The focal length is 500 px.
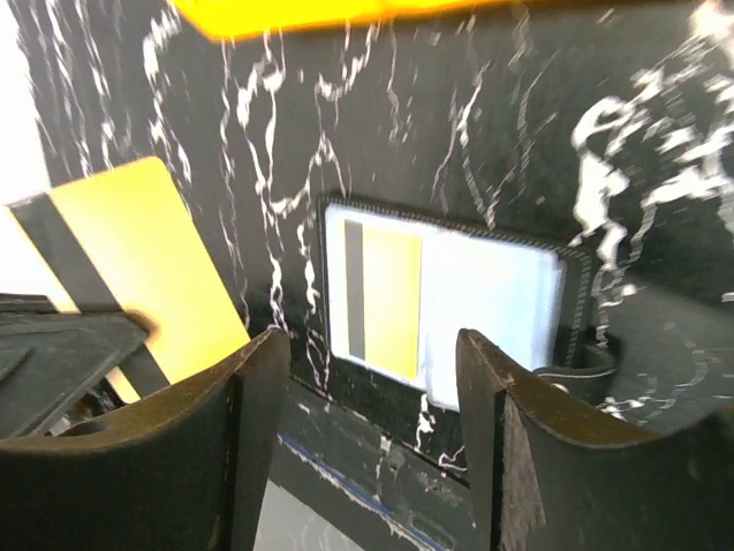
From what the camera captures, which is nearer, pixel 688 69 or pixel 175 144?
pixel 688 69

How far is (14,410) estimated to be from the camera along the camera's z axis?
177 millimetres

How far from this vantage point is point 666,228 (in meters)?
0.18

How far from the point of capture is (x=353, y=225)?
27.2 centimetres

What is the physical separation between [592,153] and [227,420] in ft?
0.54

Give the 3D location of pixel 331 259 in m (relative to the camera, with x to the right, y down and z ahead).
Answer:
(-0.020, -0.009, 0.292)

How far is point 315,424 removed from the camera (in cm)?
38.0

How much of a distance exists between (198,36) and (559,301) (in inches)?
10.85

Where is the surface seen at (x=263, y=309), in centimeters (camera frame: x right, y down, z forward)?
(-7.6, 2.5, 37.1)

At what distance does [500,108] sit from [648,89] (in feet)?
0.19

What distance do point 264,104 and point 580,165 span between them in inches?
7.54

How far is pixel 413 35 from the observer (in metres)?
0.23

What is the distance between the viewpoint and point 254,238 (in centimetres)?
35.1

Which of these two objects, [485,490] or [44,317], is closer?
[485,490]

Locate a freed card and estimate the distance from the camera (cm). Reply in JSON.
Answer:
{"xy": [135, 264], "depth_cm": 17.8}

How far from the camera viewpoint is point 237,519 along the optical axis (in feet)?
0.34

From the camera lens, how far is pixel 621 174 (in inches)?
7.26

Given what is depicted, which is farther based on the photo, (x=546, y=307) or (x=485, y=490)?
(x=546, y=307)
